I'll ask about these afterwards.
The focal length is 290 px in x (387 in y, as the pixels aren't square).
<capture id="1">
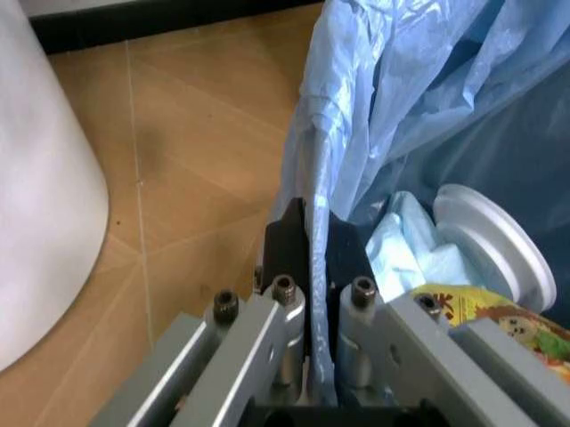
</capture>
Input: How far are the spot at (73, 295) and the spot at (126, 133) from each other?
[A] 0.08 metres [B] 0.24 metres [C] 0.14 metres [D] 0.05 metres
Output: [B] 0.24 metres
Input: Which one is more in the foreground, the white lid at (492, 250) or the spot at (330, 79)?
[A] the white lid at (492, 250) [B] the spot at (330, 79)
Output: [B] the spot at (330, 79)
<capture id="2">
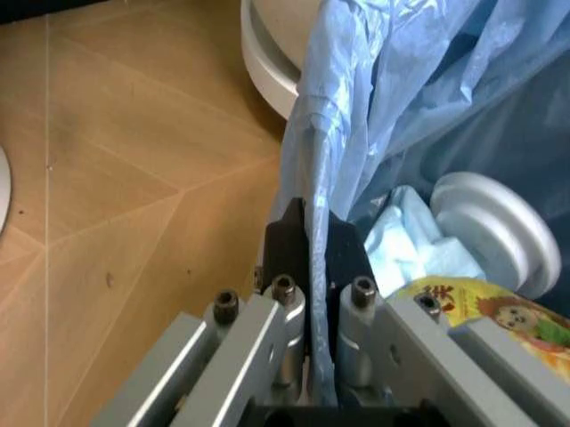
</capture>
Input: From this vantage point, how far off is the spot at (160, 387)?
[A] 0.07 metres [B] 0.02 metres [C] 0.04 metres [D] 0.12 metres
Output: [A] 0.07 metres
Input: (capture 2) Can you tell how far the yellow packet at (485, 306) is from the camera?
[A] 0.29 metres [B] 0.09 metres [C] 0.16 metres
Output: [C] 0.16 metres
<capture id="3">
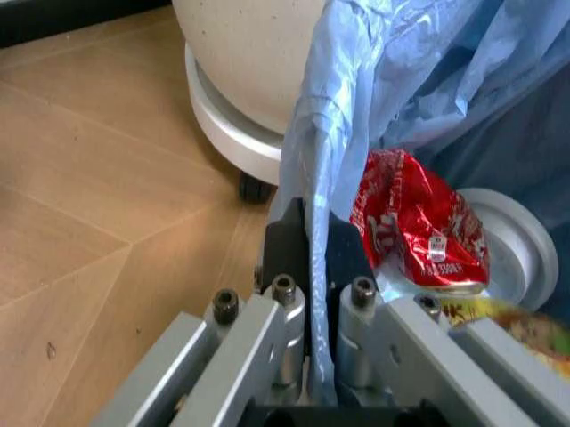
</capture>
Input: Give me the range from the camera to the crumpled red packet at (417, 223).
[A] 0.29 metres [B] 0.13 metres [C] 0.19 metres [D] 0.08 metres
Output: [C] 0.19 metres
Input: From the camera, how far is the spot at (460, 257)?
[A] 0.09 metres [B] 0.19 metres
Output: [B] 0.19 metres
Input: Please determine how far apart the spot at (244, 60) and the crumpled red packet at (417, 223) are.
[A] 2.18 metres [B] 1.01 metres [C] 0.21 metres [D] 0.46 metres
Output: [C] 0.21 metres
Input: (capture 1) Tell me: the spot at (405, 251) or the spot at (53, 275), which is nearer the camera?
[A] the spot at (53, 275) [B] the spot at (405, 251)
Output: [B] the spot at (405, 251)
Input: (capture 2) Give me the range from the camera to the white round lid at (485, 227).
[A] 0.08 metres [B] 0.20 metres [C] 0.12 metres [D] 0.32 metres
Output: [B] 0.20 metres
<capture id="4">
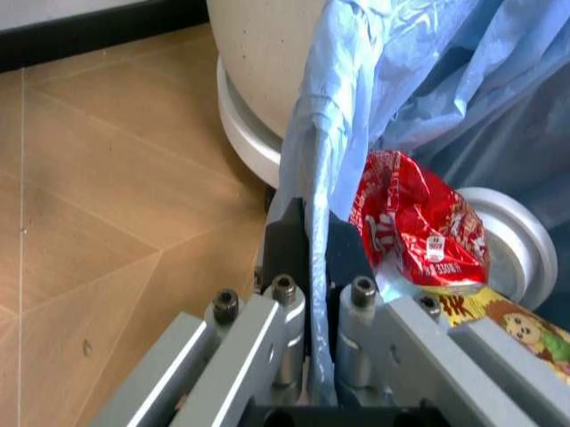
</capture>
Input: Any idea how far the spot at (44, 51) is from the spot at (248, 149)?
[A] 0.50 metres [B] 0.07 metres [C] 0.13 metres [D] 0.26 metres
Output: [A] 0.50 metres
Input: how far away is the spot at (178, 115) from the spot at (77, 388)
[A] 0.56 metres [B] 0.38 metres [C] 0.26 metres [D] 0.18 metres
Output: [B] 0.38 metres
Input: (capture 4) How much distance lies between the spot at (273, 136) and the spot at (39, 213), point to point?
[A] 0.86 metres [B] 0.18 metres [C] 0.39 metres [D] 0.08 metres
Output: [C] 0.39 metres
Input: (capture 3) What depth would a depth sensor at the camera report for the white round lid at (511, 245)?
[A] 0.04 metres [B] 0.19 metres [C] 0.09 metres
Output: [B] 0.19 metres
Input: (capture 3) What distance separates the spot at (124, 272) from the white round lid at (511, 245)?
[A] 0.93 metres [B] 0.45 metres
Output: [B] 0.45 metres
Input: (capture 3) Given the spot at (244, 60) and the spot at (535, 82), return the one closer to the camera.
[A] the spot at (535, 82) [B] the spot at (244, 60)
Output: [A] the spot at (535, 82)
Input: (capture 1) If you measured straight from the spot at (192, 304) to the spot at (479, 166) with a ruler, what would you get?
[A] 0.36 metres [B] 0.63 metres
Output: [A] 0.36 metres
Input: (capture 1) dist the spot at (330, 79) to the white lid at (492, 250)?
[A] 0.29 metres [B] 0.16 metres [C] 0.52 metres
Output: [B] 0.16 metres
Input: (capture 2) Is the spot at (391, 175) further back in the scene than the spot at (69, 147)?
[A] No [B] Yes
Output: [A] No
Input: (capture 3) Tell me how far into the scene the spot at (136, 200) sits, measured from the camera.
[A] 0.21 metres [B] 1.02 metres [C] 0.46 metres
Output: [C] 0.46 metres
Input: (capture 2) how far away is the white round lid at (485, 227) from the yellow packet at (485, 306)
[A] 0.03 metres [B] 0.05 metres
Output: [B] 0.05 metres
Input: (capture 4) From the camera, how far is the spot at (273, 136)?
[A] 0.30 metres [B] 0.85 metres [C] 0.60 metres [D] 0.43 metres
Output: [D] 0.43 metres
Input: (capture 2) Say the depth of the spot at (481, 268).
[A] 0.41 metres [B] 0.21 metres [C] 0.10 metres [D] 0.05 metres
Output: [B] 0.21 metres
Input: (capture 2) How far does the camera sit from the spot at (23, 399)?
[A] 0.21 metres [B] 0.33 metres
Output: [B] 0.33 metres
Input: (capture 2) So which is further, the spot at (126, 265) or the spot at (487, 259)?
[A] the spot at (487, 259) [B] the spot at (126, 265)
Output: [B] the spot at (126, 265)
